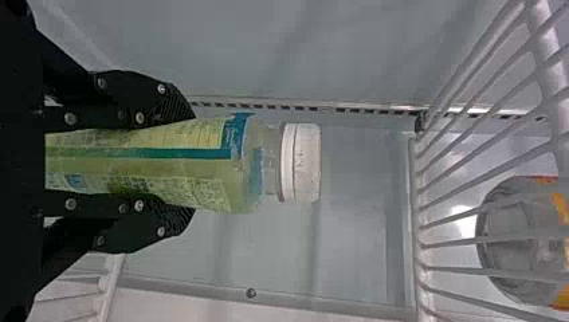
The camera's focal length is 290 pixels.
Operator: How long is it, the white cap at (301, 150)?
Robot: 3.7 cm
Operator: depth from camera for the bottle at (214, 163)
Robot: 13.3 cm
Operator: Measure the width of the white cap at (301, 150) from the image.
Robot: 1.8 cm
